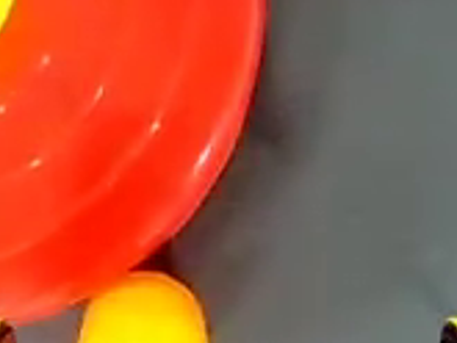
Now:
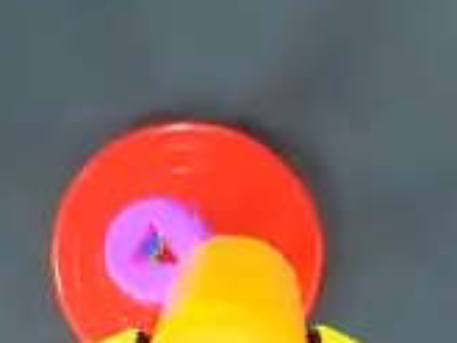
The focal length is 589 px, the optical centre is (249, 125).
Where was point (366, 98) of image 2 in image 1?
out of view
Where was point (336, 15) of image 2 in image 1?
out of view
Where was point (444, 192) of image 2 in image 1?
out of view
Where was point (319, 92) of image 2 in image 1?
out of view
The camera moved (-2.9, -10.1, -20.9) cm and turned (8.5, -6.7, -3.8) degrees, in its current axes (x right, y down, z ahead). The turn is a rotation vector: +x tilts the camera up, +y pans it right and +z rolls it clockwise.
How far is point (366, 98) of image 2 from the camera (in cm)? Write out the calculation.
Same point in image 1: out of view, so can't triangulate
Depth by eye ≈ 40.1 cm
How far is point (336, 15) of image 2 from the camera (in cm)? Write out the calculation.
Same point in image 1: out of view, so can't triangulate
Depth by eye ≈ 41.5 cm
